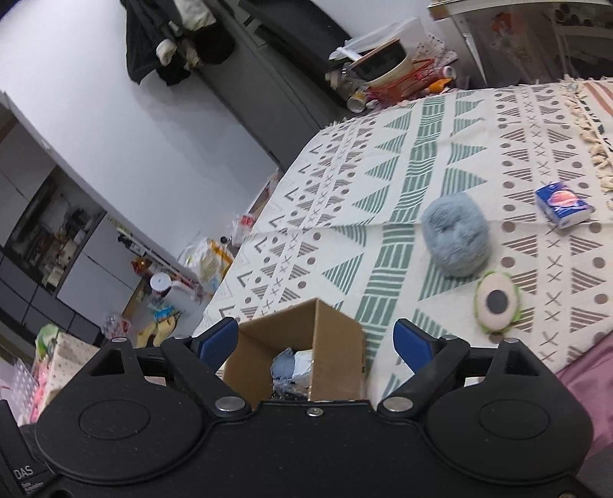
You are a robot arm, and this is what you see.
Relative to the camera, the surface at <310, 414> sits at a depth of two inches.
Relative to the camera, the surface at <512, 245> sits at a depth of eleven inches.
Relative to the camera, the surface at <292, 314> sits at a depth of thirteen inches.
Relative to the camera, the surface at <487, 299> sits at a depth of nine inches.
Relative to the camera, the surface at <326, 335> sits at a depth of eleven inches.
Relative to the camera, the surface at <432, 88> sits at a depth of twenty-four inches.
